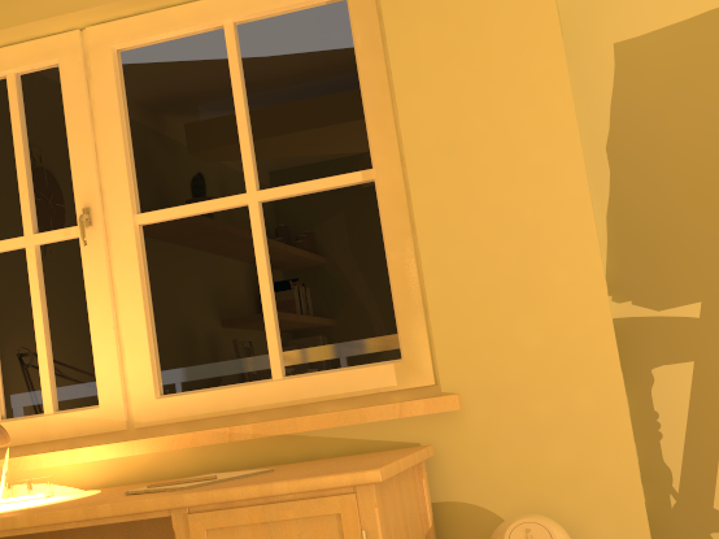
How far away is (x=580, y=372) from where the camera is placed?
2.96 metres

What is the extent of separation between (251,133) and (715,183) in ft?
6.11

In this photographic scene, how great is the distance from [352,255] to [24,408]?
1115mm

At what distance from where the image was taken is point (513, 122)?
9.99 feet

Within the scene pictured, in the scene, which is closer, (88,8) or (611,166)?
(88,8)

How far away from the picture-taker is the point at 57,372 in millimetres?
3446

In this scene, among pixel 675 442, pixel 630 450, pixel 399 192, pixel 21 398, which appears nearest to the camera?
pixel 630 450

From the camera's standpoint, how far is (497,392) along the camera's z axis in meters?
3.00

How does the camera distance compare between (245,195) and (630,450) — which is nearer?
(630,450)

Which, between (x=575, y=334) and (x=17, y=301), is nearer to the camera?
(x=575, y=334)

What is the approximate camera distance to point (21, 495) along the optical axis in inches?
123

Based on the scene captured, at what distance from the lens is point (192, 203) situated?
3.39m

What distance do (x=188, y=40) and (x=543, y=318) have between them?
1353 millimetres

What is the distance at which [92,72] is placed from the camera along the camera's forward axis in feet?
11.4

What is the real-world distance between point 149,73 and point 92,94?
7.6 inches

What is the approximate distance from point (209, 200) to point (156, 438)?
0.71 meters

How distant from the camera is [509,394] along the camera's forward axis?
2995 millimetres

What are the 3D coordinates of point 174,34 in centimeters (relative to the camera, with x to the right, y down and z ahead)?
(-55, -70, 343)

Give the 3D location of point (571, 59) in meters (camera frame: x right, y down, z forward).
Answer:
(0.81, -0.80, 4.42)

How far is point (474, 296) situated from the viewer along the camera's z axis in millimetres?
3033

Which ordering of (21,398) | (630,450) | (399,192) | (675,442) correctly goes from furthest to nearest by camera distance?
(675,442), (21,398), (399,192), (630,450)

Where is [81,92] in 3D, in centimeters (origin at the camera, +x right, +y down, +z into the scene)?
(-85, -54, 347)

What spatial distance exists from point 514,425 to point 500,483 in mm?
154
